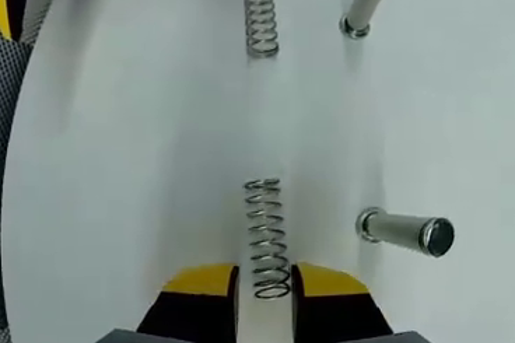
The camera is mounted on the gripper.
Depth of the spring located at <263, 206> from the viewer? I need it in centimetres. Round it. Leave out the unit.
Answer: 13
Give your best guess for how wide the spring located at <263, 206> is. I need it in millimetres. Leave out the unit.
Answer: 15
